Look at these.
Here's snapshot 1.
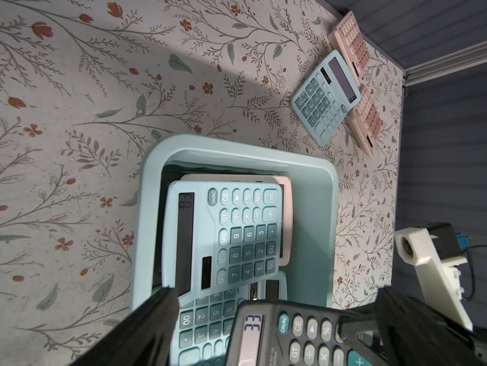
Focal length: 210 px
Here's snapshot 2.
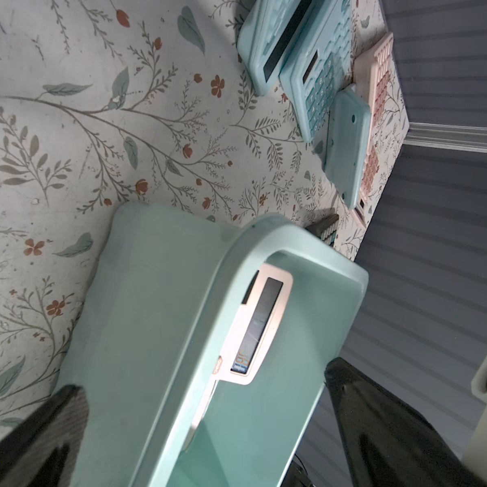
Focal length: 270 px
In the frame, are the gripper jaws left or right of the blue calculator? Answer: left
